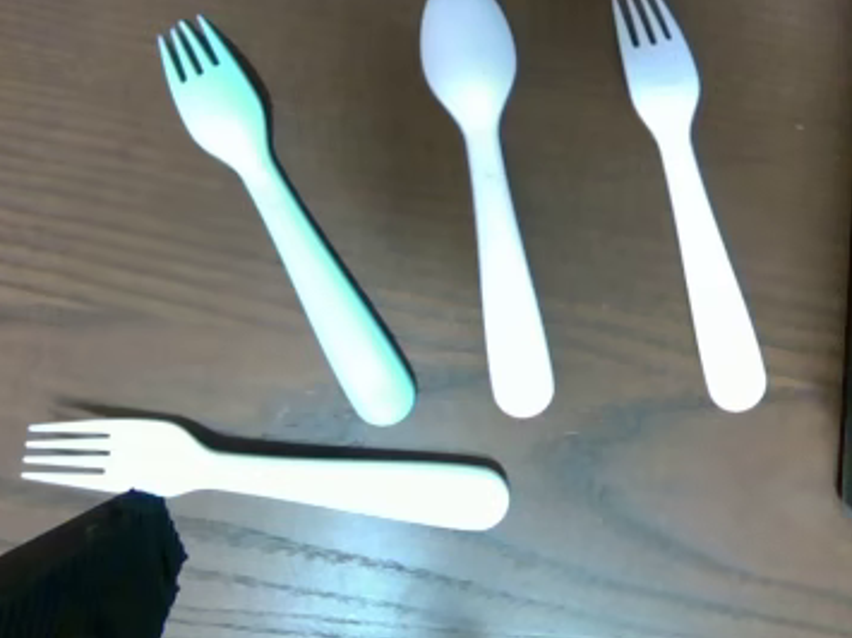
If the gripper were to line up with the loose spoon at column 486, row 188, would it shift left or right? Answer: Left.
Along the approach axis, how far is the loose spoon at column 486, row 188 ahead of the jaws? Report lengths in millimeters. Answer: About 194 millimeters.
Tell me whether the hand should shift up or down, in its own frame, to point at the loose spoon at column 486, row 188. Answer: Down.
